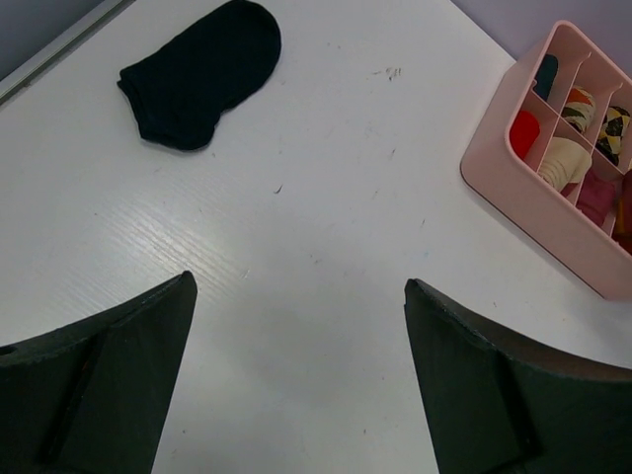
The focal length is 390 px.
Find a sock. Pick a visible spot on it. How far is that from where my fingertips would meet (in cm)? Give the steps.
Where the fingertips would meet: at (299, 285), depth ≈ 14.9 cm
Sock: at (222, 58), depth ≈ 37.9 cm
Ahead = object depth - fingertip depth = 37.9 - 14.9 = 23.0 cm
Right of the fingertips ≈ -8.5 cm
Down from the fingertips ≈ -19.6 cm
Straight-line distance = sqrt(ahead^2 + right^2 + down^2) = sqrt(23.0^2 + (-8.5)^2 + (-19.6)^2) = 31.4 cm
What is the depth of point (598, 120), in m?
0.476
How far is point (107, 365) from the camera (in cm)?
8.8
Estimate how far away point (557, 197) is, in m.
0.397
